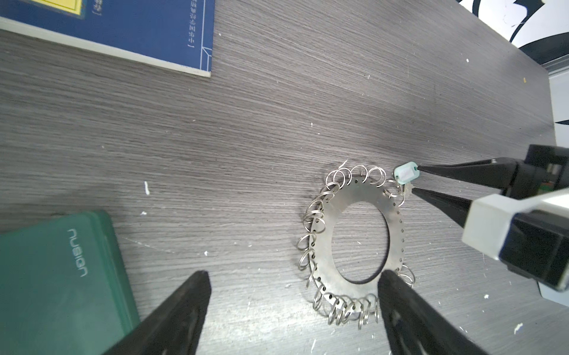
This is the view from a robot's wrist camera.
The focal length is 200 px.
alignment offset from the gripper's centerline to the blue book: Left: 10 centimeters, up: 11 centimeters
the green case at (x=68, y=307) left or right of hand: Left
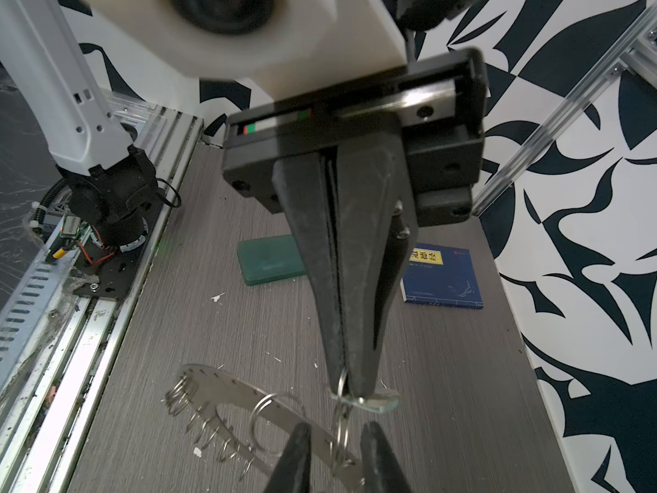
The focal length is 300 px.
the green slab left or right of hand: Left
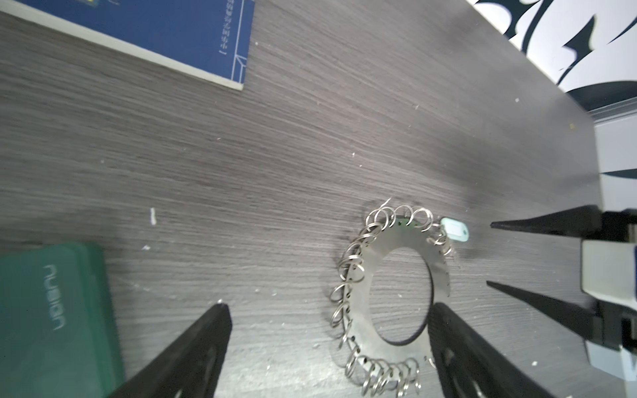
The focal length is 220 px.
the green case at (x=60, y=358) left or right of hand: Left
